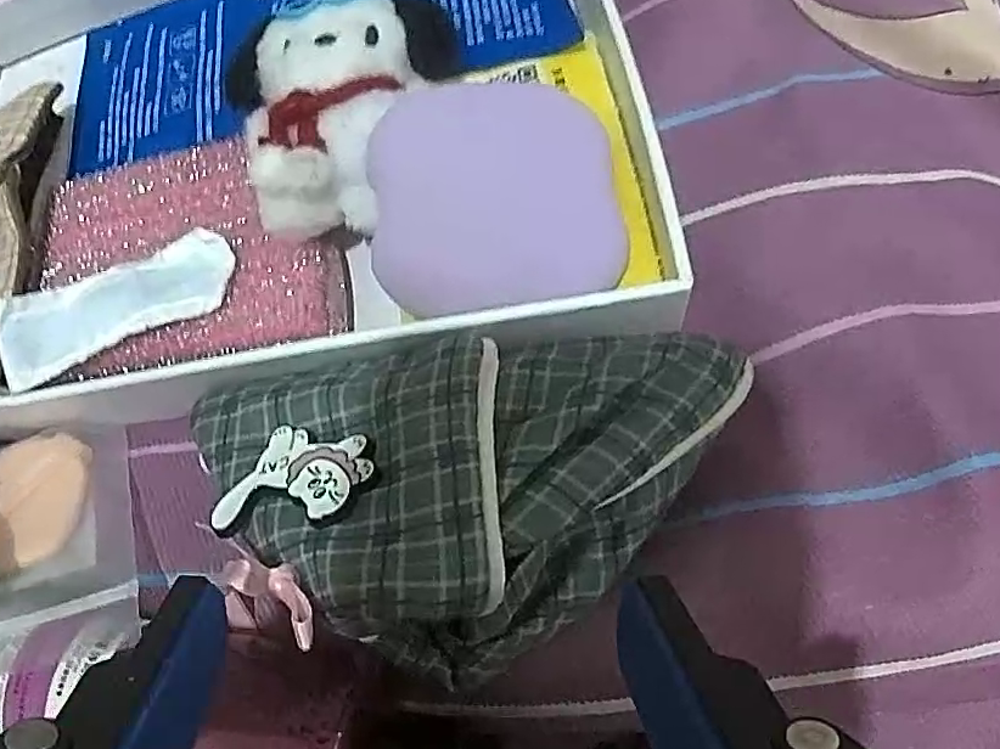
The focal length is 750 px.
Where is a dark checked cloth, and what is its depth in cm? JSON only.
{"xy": [527, 469], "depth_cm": 13.6}
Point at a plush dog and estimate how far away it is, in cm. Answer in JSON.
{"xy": [318, 74], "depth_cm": 18.4}
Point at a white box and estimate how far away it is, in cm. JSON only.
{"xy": [21, 41], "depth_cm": 27.6}
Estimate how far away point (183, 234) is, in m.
0.210
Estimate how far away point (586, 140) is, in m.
0.170
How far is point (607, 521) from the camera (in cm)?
14.2
